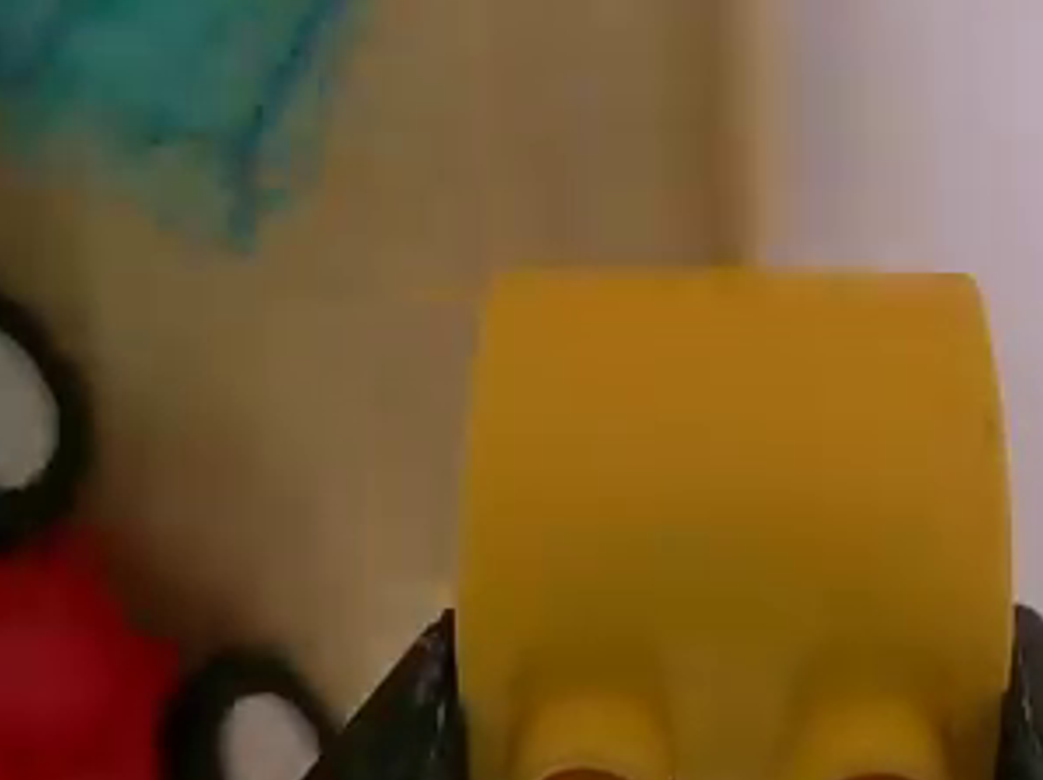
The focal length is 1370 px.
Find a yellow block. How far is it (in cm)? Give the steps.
Pixel: (740, 522)
Edge pixels: (456, 648), (1013, 648)
Size in the image = 1013 − 456 = 557 px
Real size ≈ 3.3 cm
Depth = focal length × real size ÷ size in the image = 1370 × 3.3 ÷ 557 = 8.1 cm
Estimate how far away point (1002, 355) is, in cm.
14.7
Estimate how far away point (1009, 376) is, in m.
0.148
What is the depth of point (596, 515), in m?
0.082
